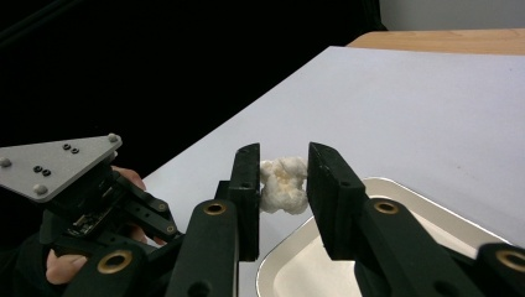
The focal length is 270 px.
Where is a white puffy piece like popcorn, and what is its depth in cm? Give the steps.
Position in the image: (282, 171)
Edges: (284, 157), (284, 210)
Size in the image = 210 - 157 = 53 px
Actual size: about 1.8 cm
Distance = focal length * actual size / size in the image = 270 * 1.8 / 53 = 9.2 cm
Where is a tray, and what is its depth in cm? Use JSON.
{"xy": [297, 272], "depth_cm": 22.7}
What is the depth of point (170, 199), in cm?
40.8
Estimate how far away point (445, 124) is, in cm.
27.9
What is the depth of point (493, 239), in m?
0.169
